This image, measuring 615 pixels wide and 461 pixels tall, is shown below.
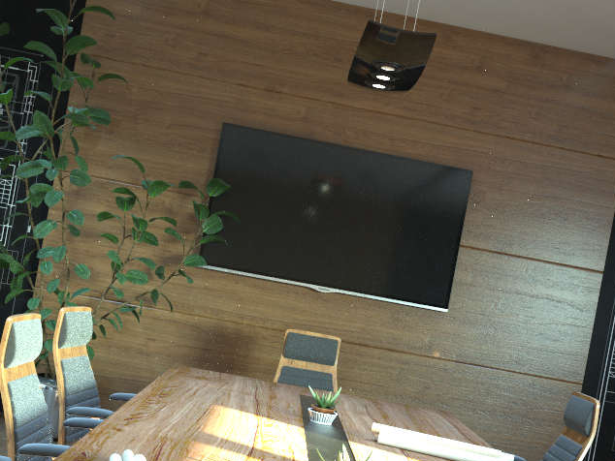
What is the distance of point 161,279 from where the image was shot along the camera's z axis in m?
6.77

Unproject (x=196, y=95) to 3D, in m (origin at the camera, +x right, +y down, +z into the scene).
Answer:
(-0.88, -1.07, 6.95)

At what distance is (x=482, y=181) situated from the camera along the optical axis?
22.9 ft

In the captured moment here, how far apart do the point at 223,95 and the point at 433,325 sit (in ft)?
8.18

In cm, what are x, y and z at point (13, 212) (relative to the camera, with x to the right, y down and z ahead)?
(-234, -14, 696)

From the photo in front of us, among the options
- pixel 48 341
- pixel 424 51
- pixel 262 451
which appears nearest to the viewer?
pixel 262 451

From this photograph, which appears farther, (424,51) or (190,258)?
(190,258)

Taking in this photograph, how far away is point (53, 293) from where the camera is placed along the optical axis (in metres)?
6.83

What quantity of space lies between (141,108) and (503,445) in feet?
13.0

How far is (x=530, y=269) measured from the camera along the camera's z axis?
6.94 meters

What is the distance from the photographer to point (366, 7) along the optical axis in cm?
702

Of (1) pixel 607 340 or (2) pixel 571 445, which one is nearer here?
(2) pixel 571 445

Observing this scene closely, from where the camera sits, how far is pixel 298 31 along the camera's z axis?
700 centimetres

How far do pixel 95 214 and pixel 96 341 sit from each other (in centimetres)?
100

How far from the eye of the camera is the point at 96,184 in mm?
6888

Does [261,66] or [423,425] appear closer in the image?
[423,425]

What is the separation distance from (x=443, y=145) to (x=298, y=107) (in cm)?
121

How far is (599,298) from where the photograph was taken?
23.1ft

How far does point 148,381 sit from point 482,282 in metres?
2.80

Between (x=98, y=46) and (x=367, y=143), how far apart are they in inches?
88.5

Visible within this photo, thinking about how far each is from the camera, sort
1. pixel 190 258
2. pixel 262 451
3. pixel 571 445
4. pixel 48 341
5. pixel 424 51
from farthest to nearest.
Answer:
1. pixel 190 258
2. pixel 48 341
3. pixel 571 445
4. pixel 424 51
5. pixel 262 451

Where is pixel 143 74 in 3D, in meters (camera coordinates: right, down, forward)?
(-1.29, -1.23, 6.95)

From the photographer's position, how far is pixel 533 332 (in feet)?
22.7
